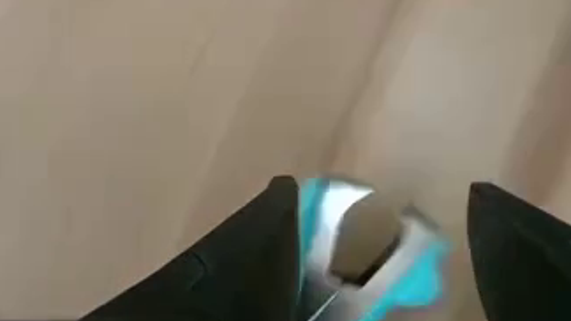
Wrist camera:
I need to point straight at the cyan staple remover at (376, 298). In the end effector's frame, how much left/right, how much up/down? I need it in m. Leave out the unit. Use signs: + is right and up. [0.002, -0.056]
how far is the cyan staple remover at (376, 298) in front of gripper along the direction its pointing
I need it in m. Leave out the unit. 0.043
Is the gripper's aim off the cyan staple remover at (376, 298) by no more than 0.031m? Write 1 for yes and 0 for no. 0
